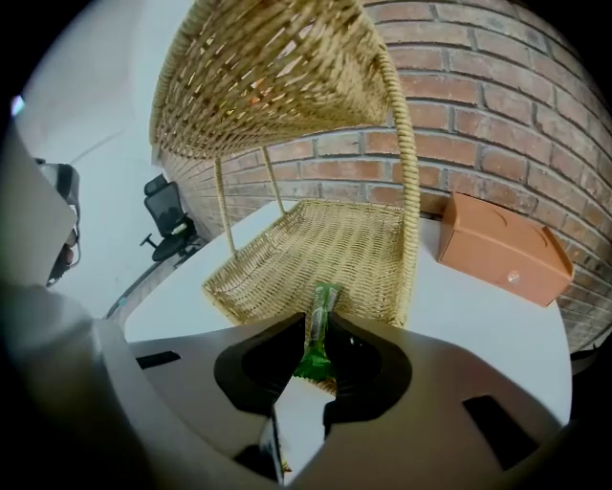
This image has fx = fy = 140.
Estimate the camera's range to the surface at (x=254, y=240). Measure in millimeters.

roughly 223 millimeters

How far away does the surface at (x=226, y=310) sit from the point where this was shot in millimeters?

roughly 129 millimeters

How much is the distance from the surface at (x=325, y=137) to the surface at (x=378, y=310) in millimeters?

roughly 366 millimeters

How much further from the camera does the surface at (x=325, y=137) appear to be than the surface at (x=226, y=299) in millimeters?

roughly 146 millimeters

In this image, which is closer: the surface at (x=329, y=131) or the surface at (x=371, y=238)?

the surface at (x=371, y=238)

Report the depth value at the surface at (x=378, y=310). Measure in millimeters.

roughly 134 millimeters

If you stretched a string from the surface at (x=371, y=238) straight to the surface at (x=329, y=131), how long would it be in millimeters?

roughly 267 millimeters

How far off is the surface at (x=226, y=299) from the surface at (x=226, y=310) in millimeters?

roughly 29 millimeters

